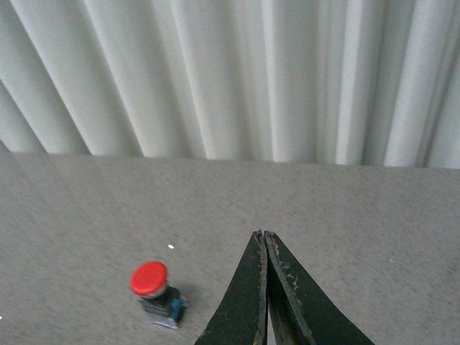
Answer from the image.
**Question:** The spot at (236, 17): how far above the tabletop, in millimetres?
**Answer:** 249 mm

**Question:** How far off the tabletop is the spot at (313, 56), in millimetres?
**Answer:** 178 mm

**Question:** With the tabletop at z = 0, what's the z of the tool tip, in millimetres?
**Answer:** 234 mm

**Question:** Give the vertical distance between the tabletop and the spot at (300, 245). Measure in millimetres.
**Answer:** 0 mm

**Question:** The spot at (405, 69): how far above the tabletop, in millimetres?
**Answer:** 157 mm

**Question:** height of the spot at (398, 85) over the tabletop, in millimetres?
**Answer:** 130 mm

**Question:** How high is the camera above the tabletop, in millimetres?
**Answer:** 312 mm

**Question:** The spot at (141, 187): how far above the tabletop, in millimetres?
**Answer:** 0 mm

